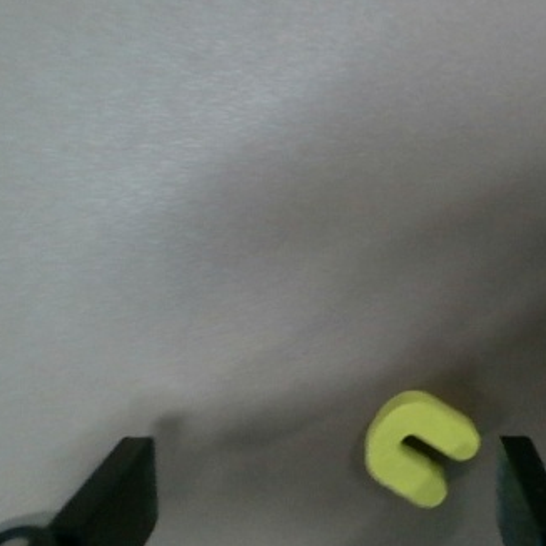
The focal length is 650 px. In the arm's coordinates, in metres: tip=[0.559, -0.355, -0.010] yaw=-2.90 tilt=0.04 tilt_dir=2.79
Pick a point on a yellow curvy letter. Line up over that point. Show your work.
Yellow curvy letter: at (389, 443)
Going straight down, the gripper lands at: (326, 455)
Offset right in the picture ≈ 0.016 m
Offset up in the picture ≈ 0.005 m
Picture right, in the arm's axes = (cos(yaw), sin(yaw)) = (cos(-2.90), sin(-2.90)) = (-0.971, -0.239)
Picture up, in the arm's axes = (-sin(yaw), cos(yaw)) = (0.239, -0.971)
Move = offset right · picture right + offset up · picture up = 0.016 · (-0.971, -0.239) + 0.005 · (0.239, -0.971) = (-0.014, -0.009) m
New position = tip + move = (0.559, -0.355) + (-0.014, -0.009) = (0.545, -0.364) m
Length of the move = √((-0.014)² + (-0.009)²) = 0.017 m
Lined up already (within 0.02 m)? 0.017 < 0.02, so yes
